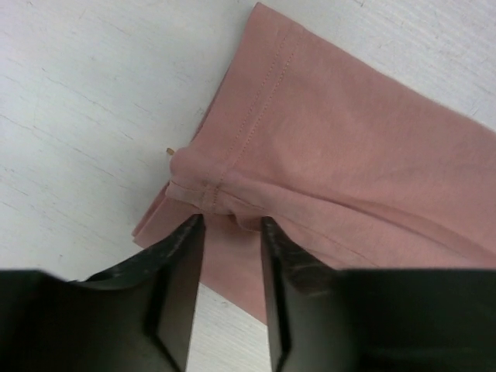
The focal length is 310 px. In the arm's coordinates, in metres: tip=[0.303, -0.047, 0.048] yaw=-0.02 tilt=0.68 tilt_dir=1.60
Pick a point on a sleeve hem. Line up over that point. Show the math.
Sleeve hem: at (225, 167)
Going straight down, the gripper lands at: (234, 211)
Error right in the image ≈ -0.005 m
Error up in the image ≈ 0.024 m
Image right, in the arm's axes = (cos(yaw), sin(yaw)) = (cos(-0.02), sin(-0.02)) = (1.000, -0.020)
Image up, in the arm's axes = (-sin(yaw), cos(yaw)) = (0.020, 1.000)
Move = error right × image right + error up × image up = -0.005 × (1.000, -0.020) + 0.024 × (0.020, 1.000) = (-0.005, 0.024) m
Target = tip + move = (0.303, -0.047) + (-0.005, 0.024) = (0.298, -0.023) m
Length of the move = √((-0.005)² + 0.024²) = 0.025 m
Lined up before the move (within 0.02 m)? 0.025 ≥ 0.02, so no
